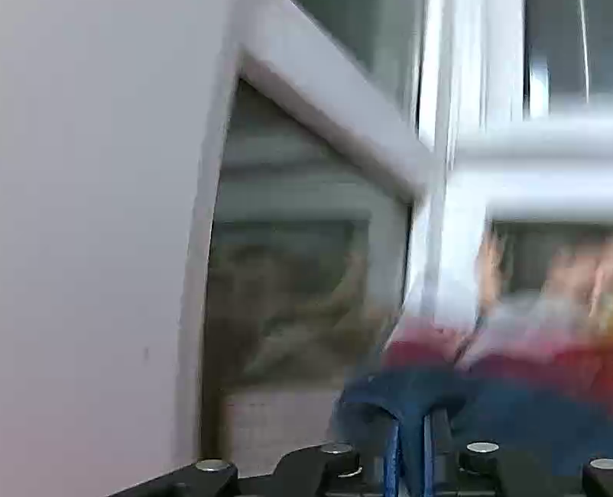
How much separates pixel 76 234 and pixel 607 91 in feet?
2.292

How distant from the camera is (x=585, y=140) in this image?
1.958ft

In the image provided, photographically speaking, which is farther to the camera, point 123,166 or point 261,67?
point 261,67

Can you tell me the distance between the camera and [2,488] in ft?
0.694

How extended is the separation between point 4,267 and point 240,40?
0.209 meters

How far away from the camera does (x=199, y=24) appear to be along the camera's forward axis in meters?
0.316

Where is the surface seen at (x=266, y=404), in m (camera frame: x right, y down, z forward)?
(-0.030, 0.107, 0.388)

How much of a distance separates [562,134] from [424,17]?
0.274 metres

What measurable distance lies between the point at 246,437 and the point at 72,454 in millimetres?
146

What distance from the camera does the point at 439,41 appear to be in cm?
72.2

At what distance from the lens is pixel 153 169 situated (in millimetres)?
298

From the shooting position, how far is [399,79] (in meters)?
0.722

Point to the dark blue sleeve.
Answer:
[517,411]

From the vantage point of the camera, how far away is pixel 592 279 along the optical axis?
1.539 ft

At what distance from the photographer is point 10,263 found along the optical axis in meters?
0.226

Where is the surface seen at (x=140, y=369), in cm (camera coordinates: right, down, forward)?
(-8.9, 6.1, 28.7)

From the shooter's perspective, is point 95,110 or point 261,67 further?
point 261,67

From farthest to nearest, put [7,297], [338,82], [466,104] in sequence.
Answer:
1. [466,104]
2. [338,82]
3. [7,297]
